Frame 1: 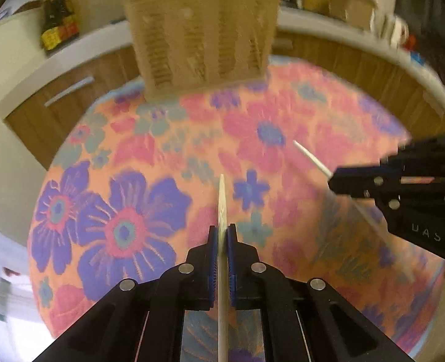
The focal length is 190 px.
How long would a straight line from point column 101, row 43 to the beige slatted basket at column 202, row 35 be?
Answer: About 0.237 m
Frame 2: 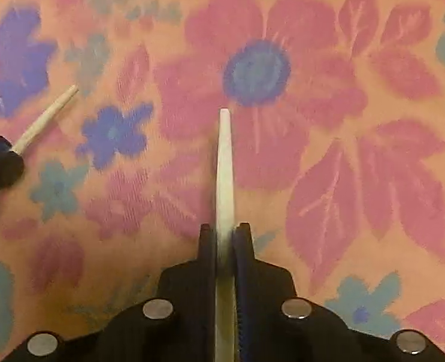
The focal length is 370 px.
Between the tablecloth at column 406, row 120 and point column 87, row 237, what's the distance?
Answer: About 0.154 m
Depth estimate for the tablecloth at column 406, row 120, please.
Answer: About 0.158 m
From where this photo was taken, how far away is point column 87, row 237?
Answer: About 0.148 m
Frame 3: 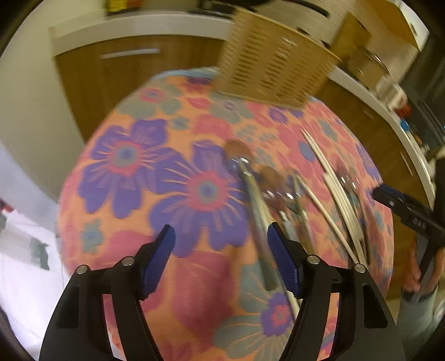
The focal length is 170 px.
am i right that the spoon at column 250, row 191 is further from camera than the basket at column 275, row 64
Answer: Nope
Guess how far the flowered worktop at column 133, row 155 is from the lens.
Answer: About 0.156 m
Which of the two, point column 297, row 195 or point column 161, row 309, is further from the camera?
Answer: Point column 297, row 195
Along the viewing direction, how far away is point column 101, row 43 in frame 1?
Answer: About 0.234 m
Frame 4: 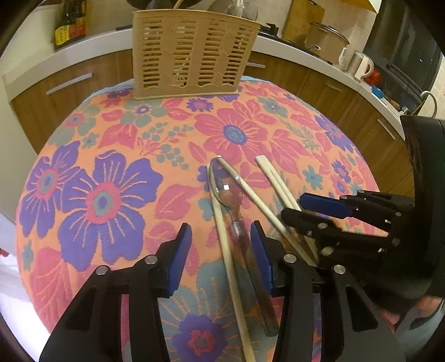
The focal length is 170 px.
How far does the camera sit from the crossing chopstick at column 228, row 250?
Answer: About 0.130 m
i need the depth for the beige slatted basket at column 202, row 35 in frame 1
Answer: About 0.171 m
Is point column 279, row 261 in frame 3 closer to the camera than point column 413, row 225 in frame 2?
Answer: Yep
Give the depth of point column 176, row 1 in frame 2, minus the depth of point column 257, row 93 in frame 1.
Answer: -0.053 m
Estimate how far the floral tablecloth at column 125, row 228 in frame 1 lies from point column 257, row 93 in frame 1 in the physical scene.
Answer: About 0.228 m
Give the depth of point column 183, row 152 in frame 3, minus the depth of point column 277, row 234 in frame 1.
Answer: 0.036 m
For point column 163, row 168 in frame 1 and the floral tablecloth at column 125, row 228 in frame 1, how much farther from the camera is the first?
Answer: About 0.031 m
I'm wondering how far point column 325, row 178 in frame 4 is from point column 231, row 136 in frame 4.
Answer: About 0.143 m
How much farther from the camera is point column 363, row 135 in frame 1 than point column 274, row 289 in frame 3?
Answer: 0.076 m
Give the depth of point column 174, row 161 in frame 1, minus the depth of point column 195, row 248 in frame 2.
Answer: 0.030 m
